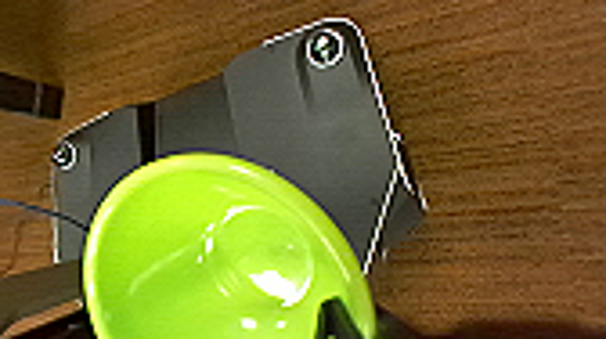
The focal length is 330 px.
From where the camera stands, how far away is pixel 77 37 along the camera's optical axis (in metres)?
1.027

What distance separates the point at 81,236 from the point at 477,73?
818mm

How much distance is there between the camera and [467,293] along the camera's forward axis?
2.098ft

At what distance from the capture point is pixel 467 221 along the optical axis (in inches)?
25.52

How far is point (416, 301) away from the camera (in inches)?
26.23

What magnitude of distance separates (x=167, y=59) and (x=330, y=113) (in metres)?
0.641

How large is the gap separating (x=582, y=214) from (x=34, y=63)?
61.31 inches

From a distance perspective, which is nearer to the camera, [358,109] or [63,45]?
[358,109]

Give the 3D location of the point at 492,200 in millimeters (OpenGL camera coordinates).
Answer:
(367, -59, -629)

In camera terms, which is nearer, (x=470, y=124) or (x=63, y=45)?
(x=470, y=124)

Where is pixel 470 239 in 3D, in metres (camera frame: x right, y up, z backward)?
(0.334, -0.140, -0.646)

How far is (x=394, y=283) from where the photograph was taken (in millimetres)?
683

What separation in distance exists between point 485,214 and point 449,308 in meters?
0.201

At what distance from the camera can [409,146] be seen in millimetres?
665

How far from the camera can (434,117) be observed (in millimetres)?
663

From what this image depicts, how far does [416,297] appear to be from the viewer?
666 mm

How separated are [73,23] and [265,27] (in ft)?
2.255

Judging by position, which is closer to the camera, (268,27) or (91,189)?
(91,189)

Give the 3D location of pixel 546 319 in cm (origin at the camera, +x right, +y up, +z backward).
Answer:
(45.3, -27.8, -60.3)

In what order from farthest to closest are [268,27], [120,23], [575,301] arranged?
[120,23] → [268,27] → [575,301]

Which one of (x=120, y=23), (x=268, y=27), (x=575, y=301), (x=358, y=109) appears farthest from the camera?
(x=120, y=23)

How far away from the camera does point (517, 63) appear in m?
0.623

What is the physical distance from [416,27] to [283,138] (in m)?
0.417
